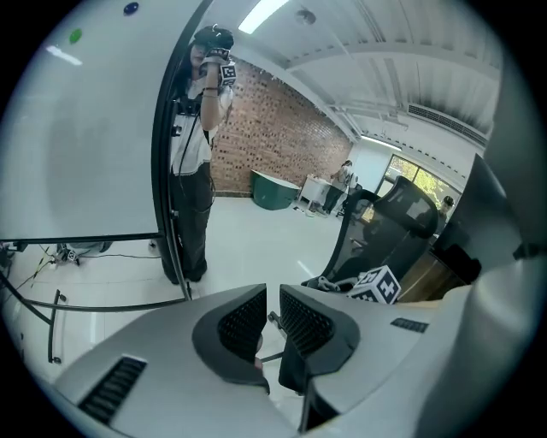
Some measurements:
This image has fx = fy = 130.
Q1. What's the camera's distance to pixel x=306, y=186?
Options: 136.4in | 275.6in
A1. 136.4in

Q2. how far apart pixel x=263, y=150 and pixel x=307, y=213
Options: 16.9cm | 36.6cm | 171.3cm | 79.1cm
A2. 171.3cm

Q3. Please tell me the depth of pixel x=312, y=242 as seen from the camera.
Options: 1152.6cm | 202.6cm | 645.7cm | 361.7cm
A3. 202.6cm

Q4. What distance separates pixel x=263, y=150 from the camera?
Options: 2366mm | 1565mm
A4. 2366mm

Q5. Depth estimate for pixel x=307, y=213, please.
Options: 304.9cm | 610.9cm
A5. 304.9cm

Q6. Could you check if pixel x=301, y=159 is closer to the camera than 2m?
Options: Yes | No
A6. No

